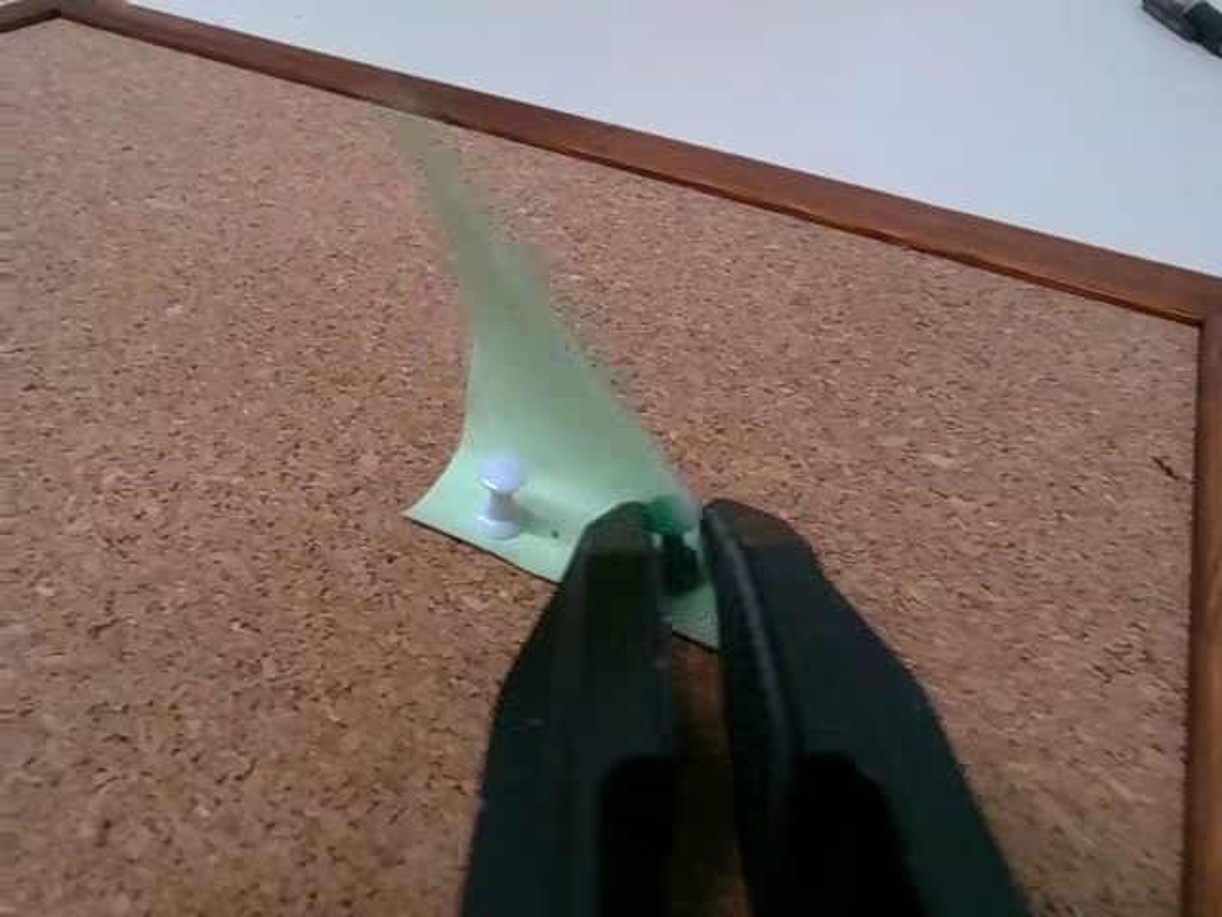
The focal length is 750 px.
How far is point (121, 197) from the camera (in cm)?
17.6
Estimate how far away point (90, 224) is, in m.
0.167
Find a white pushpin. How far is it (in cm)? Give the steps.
Location: (503, 472)
Opposite edges: (501, 455), (501, 539)
Apparent span = 539 - 455 = 84 px
Actual span ≈ 1.3 cm
Distance from the camera = focal length · actual span / apparent span = 750 · 1.3 / 84 = 11.6 cm
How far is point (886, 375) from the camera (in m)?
0.136
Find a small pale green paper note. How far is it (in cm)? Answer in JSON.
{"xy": [527, 409], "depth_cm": 12.5}
